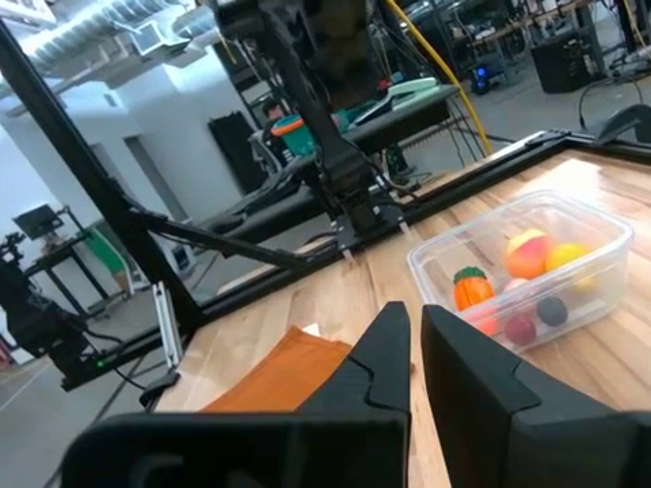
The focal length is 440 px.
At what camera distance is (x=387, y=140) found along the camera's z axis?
103.3cm

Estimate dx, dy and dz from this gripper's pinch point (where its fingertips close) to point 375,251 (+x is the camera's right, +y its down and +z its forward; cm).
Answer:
(6.4, -0.7, 62.9)

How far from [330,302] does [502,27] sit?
5.093m

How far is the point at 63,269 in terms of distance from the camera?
3.881m

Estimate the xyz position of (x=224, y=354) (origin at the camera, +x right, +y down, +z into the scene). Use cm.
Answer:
(-14.7, 16.3, 66.1)

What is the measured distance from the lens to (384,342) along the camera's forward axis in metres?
0.081

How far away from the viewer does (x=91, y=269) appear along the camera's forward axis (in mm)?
3901

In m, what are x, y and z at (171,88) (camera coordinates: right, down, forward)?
(-1.647, -1.673, 4.895)

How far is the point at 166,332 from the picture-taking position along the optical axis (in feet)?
2.474

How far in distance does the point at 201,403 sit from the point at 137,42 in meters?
4.744

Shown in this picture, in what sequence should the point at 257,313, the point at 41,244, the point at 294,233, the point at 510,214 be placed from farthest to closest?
1. the point at 41,244
2. the point at 294,233
3. the point at 257,313
4. the point at 510,214

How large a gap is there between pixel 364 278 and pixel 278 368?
0.630ft

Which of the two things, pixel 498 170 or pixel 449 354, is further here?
pixel 498 170

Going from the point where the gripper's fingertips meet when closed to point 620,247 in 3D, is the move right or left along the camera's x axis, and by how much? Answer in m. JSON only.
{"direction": "right", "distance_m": 0.199}

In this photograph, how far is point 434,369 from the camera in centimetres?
8.8

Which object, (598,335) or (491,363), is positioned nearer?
(491,363)

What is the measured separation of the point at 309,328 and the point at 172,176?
15.970 ft

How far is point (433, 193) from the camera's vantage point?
79.1cm

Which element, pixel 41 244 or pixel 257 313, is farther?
pixel 41 244

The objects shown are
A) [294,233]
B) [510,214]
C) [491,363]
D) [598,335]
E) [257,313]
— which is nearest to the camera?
[491,363]

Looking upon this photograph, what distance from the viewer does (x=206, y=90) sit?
4.988 m

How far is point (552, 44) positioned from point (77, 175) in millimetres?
4607

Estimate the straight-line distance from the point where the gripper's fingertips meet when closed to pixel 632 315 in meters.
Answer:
0.316

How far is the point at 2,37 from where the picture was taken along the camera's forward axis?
671 mm

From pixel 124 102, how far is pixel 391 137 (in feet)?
15.077

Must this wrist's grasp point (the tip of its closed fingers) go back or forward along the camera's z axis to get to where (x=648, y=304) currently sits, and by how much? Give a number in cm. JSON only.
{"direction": "forward", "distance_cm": 22.1}

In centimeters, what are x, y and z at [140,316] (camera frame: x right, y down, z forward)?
(-130.6, 51.6, 323.6)
